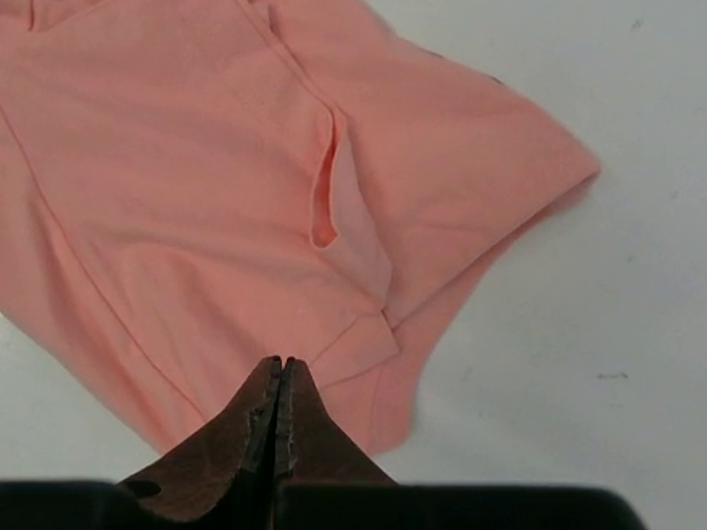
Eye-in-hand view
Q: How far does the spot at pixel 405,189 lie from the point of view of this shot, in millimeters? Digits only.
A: 309
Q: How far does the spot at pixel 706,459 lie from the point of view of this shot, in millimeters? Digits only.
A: 370
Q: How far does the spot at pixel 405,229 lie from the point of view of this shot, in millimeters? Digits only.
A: 311
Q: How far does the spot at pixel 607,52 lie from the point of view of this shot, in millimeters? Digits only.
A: 329
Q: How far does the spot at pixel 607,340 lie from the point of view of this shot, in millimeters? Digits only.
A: 346
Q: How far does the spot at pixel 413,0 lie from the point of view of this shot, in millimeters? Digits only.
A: 304
